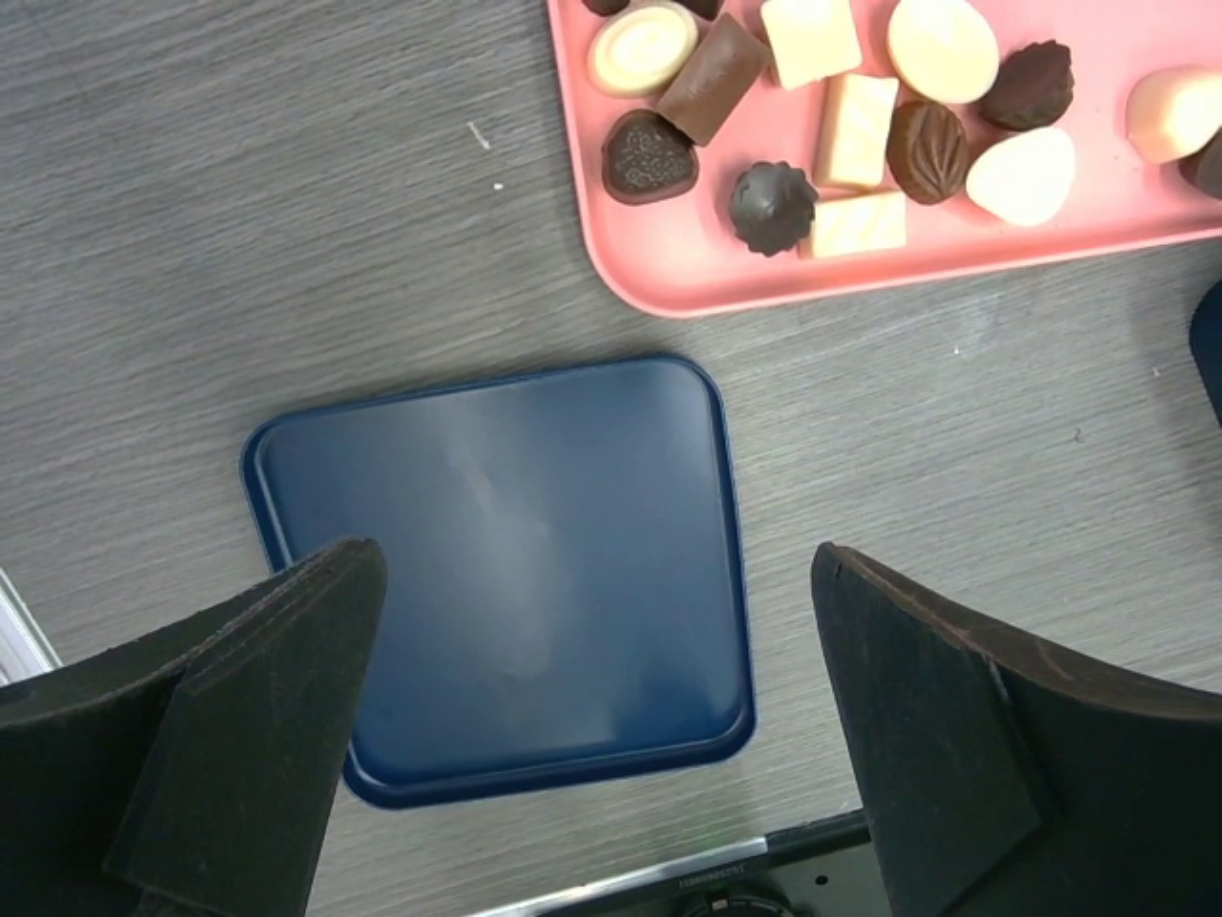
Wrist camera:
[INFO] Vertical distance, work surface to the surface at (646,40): 0.6 inches.
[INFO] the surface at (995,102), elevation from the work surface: 0.7 inches.
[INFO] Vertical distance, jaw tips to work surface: 5.8 inches.
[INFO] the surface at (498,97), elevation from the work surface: 0.0 inches.
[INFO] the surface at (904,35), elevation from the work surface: 0.7 inches.
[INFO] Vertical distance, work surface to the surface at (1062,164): 0.8 inches.
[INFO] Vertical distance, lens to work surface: 11.2 inches.
